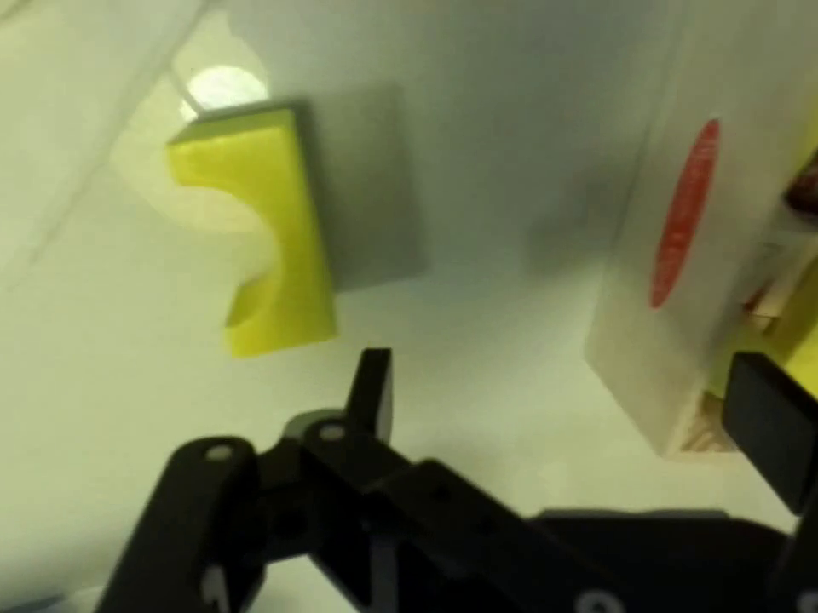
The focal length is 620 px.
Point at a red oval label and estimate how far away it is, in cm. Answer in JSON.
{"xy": [695, 181], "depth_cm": 17.3}
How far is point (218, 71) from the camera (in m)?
0.169
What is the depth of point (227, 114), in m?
0.174
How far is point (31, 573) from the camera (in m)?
0.230
